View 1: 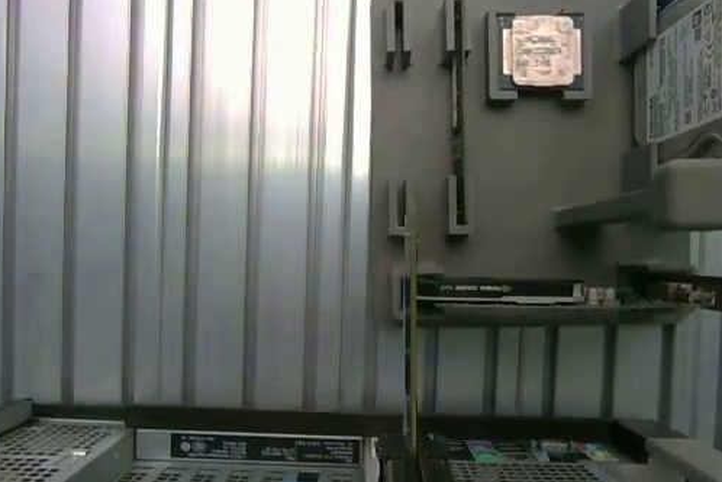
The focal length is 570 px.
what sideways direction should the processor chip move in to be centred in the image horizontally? Left.
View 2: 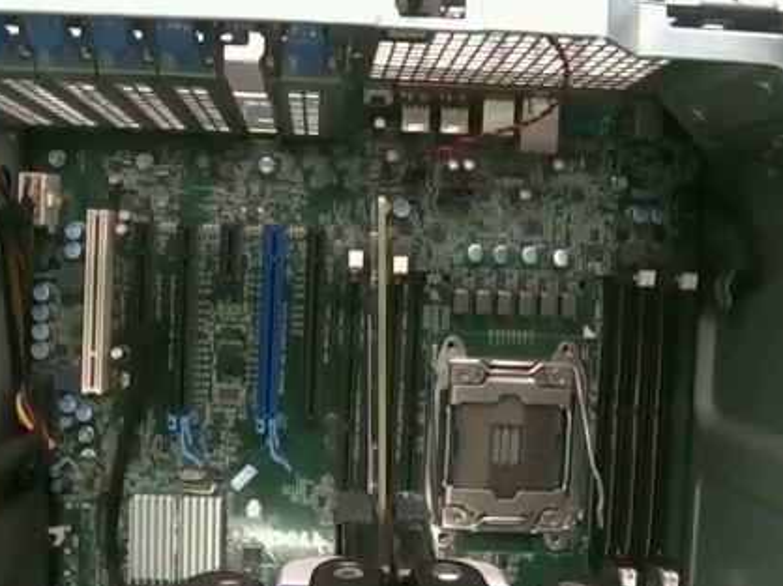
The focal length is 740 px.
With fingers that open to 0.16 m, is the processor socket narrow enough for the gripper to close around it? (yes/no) Yes.
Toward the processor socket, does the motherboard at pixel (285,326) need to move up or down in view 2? Down.
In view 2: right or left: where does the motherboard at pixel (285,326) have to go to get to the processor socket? Right.
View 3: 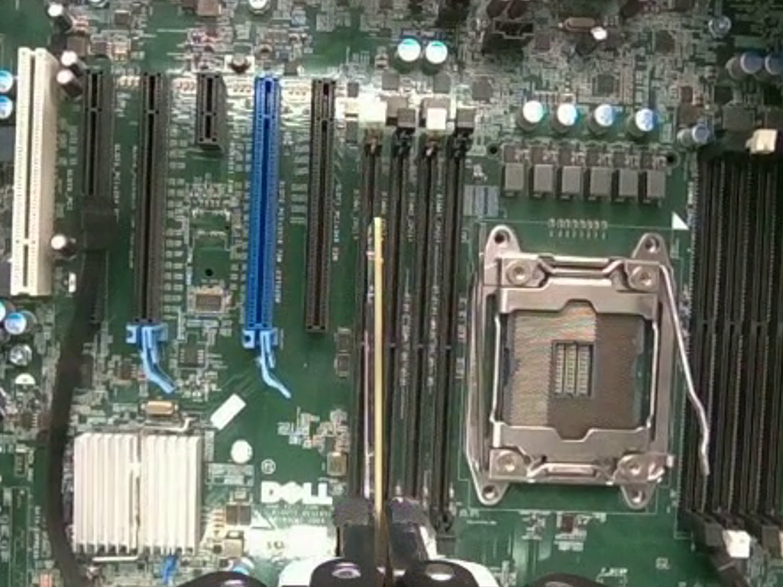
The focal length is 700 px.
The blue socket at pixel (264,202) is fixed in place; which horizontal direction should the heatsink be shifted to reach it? Right.
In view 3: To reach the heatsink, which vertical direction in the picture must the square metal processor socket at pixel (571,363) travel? Down.
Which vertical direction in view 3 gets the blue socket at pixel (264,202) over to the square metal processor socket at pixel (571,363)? Down.
